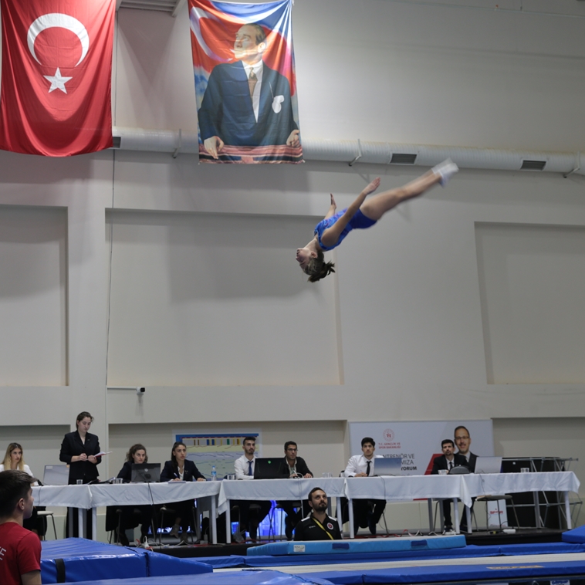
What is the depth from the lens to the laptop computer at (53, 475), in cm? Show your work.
Edges: (43, 474), (68, 474)
True span across the view ≈ 26.3 cm
Span in the image = 68 − 43 = 25 px
Focal length ≈ 870 px
Depth = focal length × true span / span in the image = 870 × 26.3 / 25 = 915.2 cm
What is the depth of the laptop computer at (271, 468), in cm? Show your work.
Edges: (253, 470), (288, 470)
True span across the view ≈ 39.2 cm
Span in the image = 288 − 253 = 35 px
Depth = focal length × true span / span in the image = 870 × 39.2 / 35 = 974.4 cm
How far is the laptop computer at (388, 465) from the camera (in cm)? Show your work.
Edges: (372, 465), (401, 465)
True span across the view ≈ 33.2 cm
Span in the image = 401 − 372 = 29 px
Depth = focal length × true span / span in the image = 870 × 33.2 / 29 = 996.0 cm
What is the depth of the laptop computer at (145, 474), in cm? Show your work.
Edges: (130, 473), (160, 472)
True span across the view ≈ 31.5 cm
Span in the image = √((160 − 130)² + (473 − 472)²) = 30 px
Depth = focal length × true span / span in the image = 870 × 31.5 / 30 = 913.5 cm
